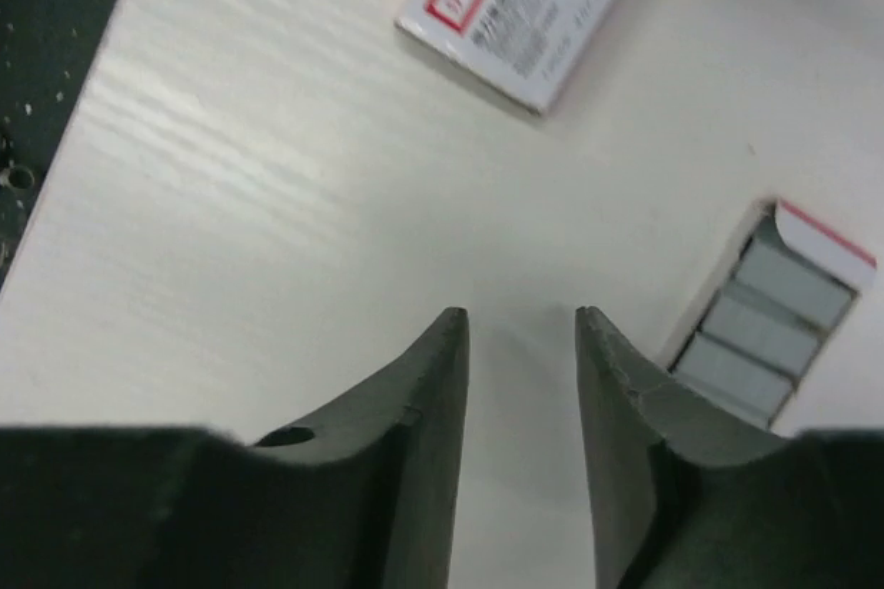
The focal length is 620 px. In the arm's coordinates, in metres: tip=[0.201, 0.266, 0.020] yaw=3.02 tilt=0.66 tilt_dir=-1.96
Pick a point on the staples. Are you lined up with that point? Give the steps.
Staples: pixel (768, 325)
Going straight down, the gripper lands at: (509, 295)
Offset right in the image ≈ 0.075 m
Offset up in the image ≈ -0.012 m
Image right, in the arm's axes = (cos(yaw), sin(yaw)) = (cos(3.02), sin(3.02)) = (-0.993, 0.121)
Image up, in the arm's axes = (-sin(yaw), cos(yaw)) = (-0.121, -0.993)
Move = offset right · image right + offset up · image up = 0.075 · (-0.993, 0.121) + (-0.012) · (-0.121, -0.993) = (-0.073, 0.021) m
New position = tip + move = (0.201, 0.266) + (-0.073, 0.021) = (0.128, 0.287) m
Distance to move = √((-0.073)² + 0.021²) = 0.076 m
Lined up (within 0.02 m)? 0.076 ≥ 0.02, so no
